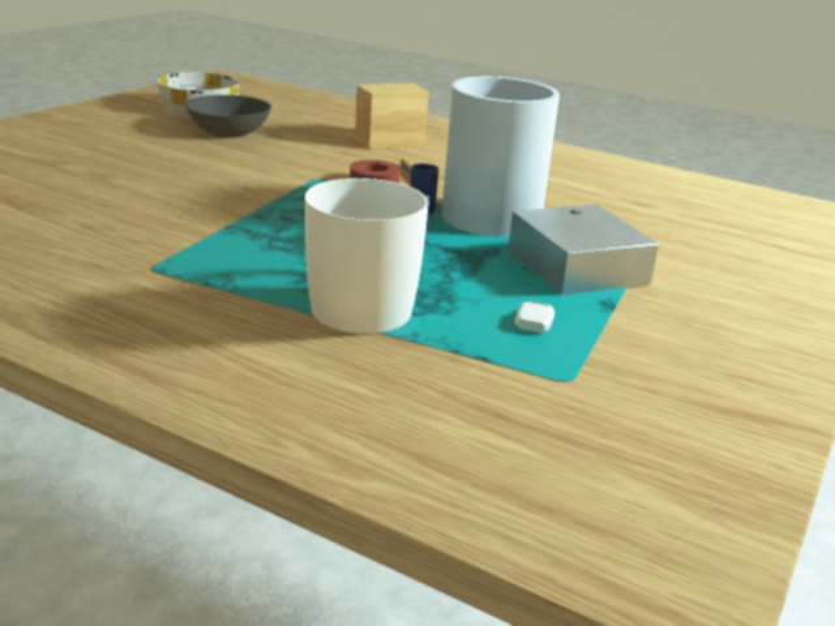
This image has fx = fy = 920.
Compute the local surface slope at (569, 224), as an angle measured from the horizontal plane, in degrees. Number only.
0
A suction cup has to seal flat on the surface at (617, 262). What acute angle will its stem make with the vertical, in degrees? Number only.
90
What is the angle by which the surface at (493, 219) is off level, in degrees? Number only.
90
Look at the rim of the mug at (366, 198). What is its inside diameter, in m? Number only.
0.09
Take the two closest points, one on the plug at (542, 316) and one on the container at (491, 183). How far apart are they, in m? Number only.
0.17
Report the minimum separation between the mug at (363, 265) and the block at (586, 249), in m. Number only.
0.14
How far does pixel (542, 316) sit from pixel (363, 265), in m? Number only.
0.16
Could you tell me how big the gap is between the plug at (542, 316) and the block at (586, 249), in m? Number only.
0.04
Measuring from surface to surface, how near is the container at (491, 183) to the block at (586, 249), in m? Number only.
0.03
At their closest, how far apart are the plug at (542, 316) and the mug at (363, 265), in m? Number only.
0.09
